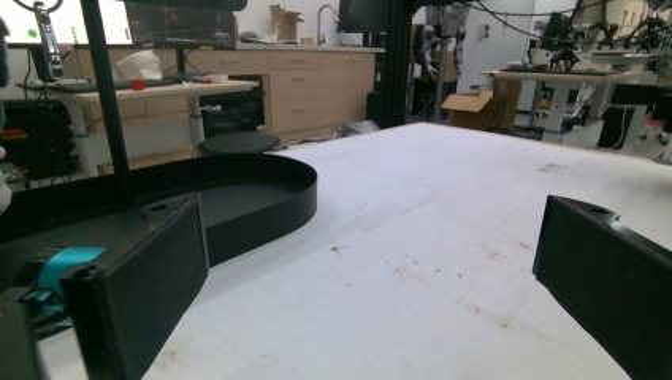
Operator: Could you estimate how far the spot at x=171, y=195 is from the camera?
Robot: It's roughly 34.4 centimeters from the lens.
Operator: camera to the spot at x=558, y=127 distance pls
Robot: About 185.8 centimeters.
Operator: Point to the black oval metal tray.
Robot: x=260, y=197
